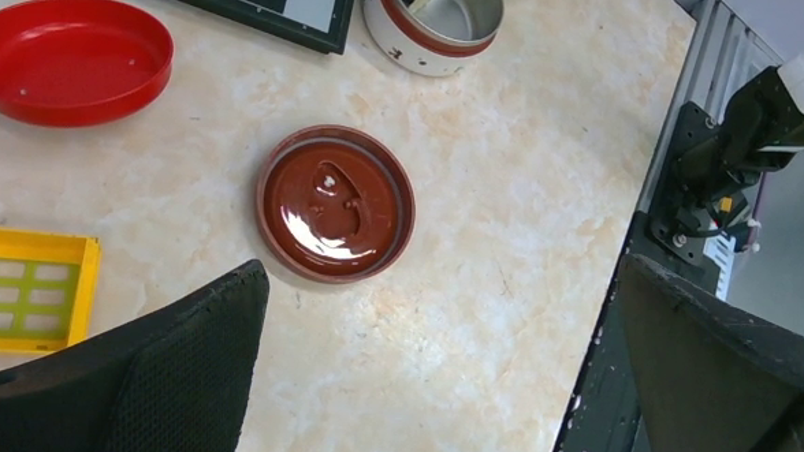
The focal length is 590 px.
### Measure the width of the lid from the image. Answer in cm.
Roughly 11.5 centimetres.

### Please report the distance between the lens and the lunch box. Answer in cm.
Roughly 47.6 centimetres.

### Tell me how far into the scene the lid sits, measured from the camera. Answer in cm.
Roughly 43.4 centimetres.

